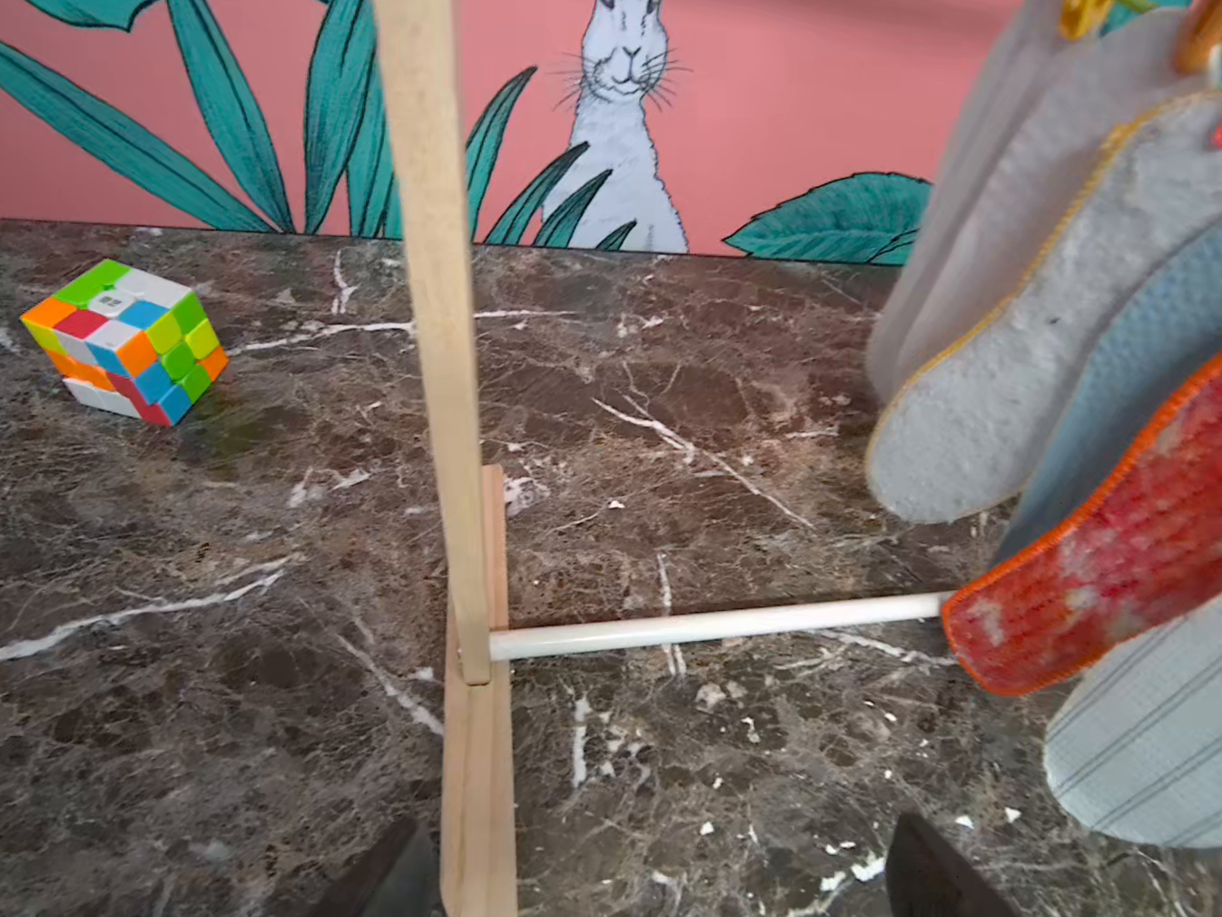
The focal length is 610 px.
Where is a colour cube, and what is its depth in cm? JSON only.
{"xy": [126, 333], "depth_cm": 31.8}
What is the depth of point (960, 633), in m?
0.31
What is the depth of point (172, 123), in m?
0.43
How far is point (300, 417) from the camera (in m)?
0.38
